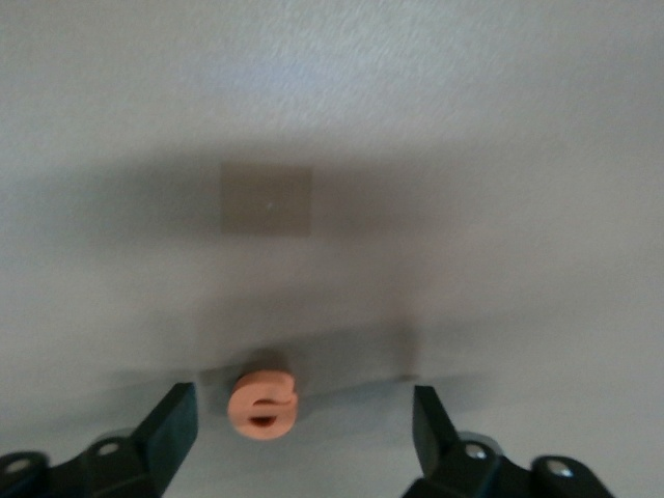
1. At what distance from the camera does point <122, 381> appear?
That's 0.148m.
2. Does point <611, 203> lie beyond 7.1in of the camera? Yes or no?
No
